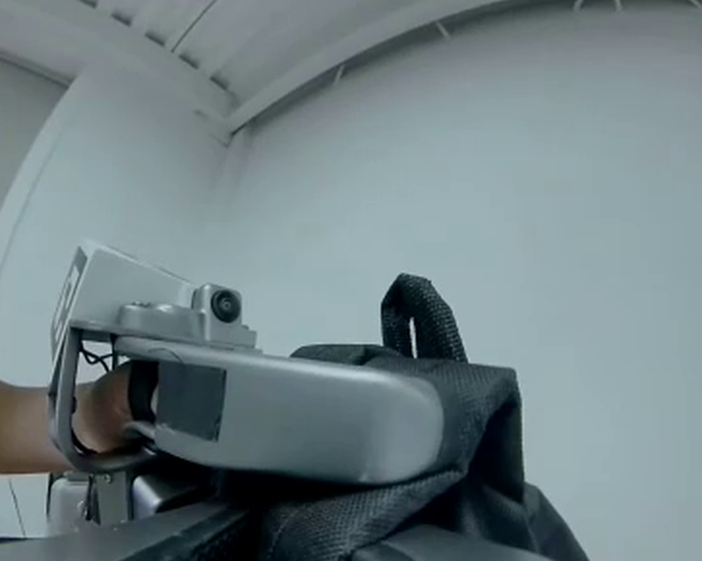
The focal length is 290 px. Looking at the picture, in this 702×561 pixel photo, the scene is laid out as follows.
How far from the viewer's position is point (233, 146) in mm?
2136

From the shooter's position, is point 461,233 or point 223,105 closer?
point 461,233

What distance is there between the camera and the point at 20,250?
0.893m

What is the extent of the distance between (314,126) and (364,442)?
81.09 inches

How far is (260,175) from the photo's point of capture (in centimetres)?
197.8

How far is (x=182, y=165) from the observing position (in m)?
1.774

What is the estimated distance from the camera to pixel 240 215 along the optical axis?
1857 mm

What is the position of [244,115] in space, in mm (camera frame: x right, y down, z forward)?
(-713, -1265, 2025)

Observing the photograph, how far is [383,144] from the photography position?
137.6cm

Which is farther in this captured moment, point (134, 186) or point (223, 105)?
point (223, 105)

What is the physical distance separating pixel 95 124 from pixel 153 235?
0.796 meters

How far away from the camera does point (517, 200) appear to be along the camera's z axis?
913 mm

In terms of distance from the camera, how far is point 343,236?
125.0 cm

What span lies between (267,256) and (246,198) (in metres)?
0.675

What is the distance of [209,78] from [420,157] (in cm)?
177.4

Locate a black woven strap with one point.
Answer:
[314, 546]

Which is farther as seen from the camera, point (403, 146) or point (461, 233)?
point (403, 146)

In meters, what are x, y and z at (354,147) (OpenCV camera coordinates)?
(0.038, -0.662, 1.489)
